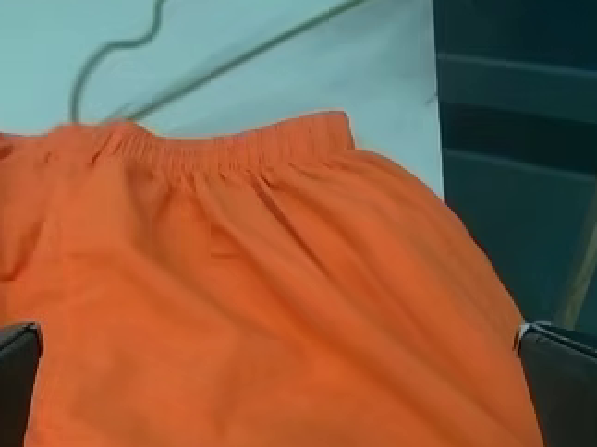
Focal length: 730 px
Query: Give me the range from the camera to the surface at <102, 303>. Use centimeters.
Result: 31.1 cm
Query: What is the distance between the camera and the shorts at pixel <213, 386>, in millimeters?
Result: 284 mm
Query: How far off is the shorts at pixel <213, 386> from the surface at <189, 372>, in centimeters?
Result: 1.2 cm
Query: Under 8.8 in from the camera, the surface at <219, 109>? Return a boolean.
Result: false
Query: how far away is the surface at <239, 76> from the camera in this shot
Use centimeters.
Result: 47.7 cm
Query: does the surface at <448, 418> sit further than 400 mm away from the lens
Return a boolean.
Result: false
